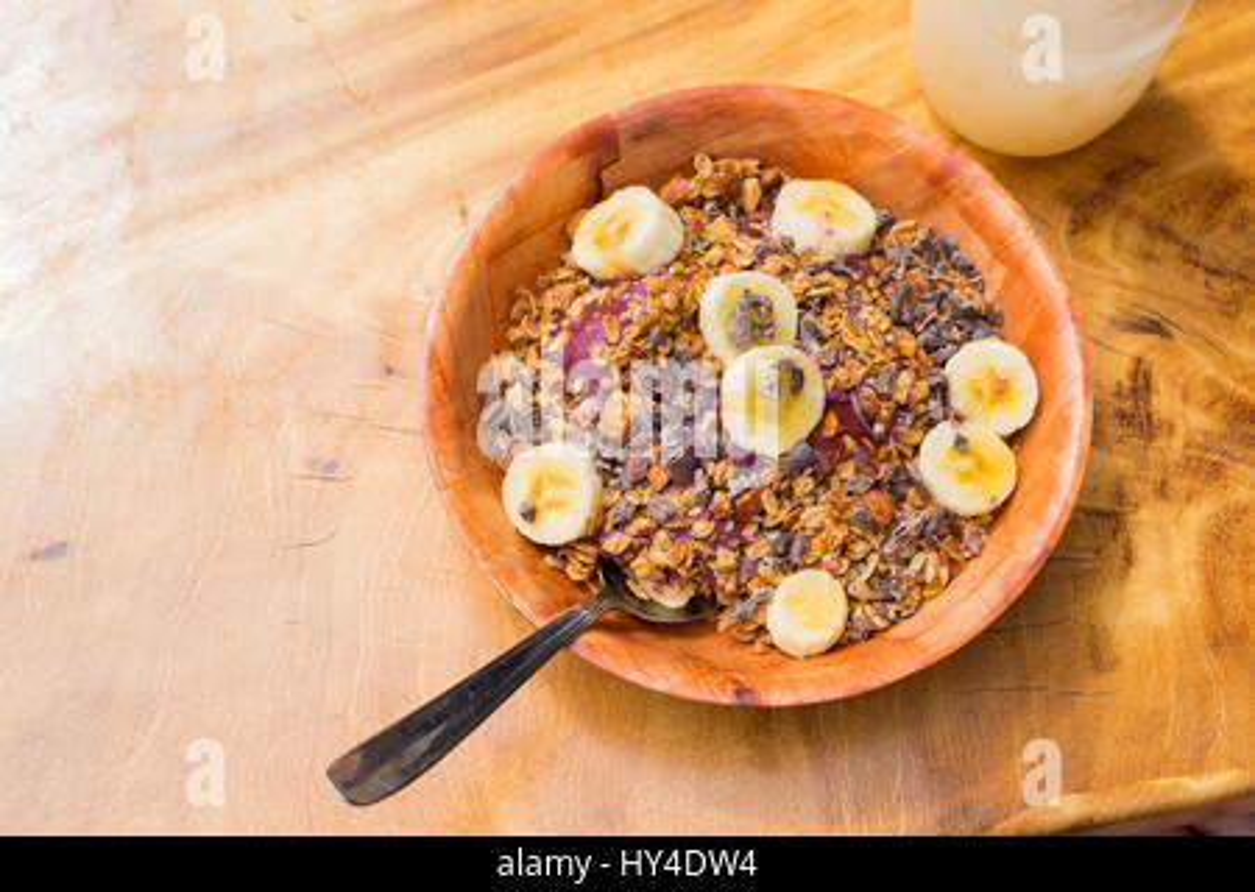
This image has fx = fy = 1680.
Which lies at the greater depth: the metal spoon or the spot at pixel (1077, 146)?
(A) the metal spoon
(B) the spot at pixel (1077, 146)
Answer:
(B) the spot at pixel (1077, 146)
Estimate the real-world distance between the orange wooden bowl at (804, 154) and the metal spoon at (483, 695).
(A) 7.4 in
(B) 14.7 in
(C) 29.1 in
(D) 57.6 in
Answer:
(A) 7.4 in
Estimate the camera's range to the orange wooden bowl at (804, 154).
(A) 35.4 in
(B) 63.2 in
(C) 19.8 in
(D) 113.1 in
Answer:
(C) 19.8 in
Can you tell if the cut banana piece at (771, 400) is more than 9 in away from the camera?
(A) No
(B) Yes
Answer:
(B) Yes
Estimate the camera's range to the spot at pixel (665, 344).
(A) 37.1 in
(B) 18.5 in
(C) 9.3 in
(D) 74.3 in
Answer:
(B) 18.5 in
